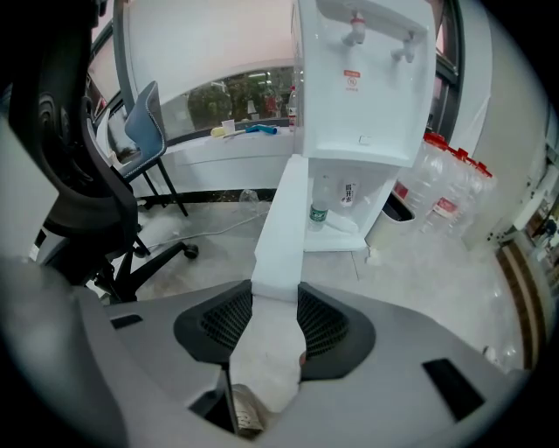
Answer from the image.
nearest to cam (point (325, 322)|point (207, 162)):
point (325, 322)
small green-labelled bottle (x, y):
(320, 213)
